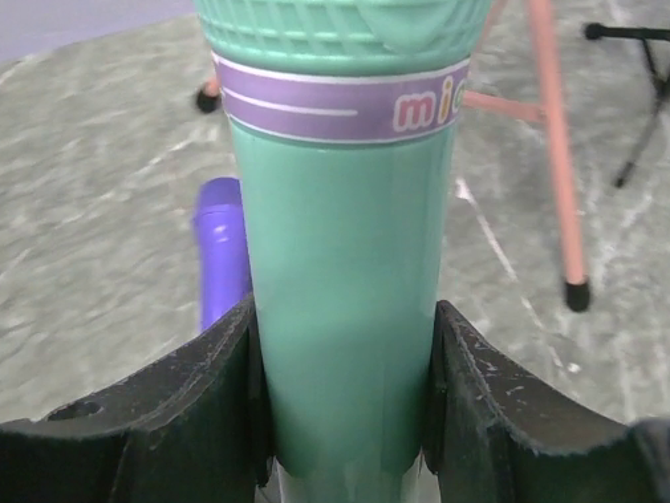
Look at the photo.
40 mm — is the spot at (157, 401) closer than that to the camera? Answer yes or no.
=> no
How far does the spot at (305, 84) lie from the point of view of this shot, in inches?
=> 2.9 in
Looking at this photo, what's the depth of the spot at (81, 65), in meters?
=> 0.549 m
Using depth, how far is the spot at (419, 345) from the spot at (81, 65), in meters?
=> 0.542 m
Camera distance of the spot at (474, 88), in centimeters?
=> 51.5 cm
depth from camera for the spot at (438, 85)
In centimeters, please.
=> 7.8 cm
